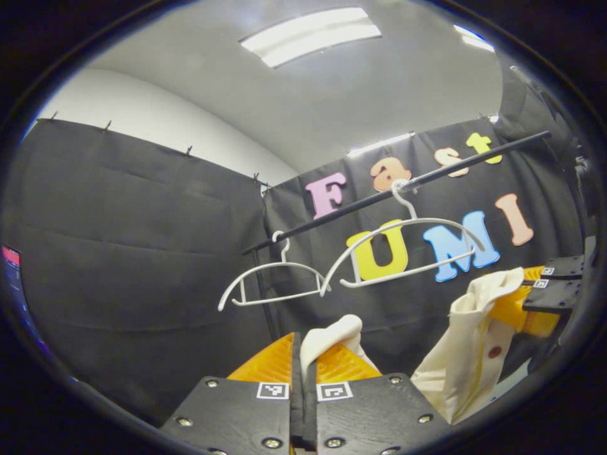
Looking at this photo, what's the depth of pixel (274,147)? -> I'd estimate 108.8 in.
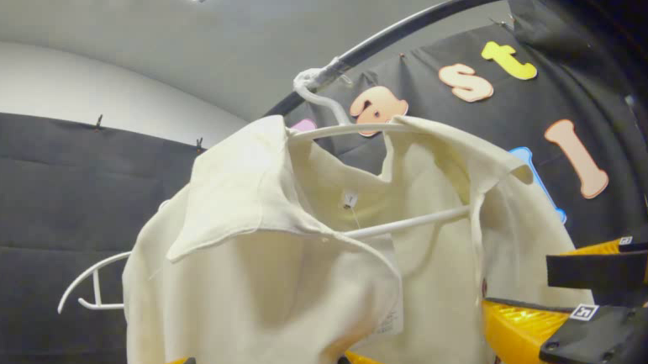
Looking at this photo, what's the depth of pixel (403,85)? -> I'd estimate 41.2 in.
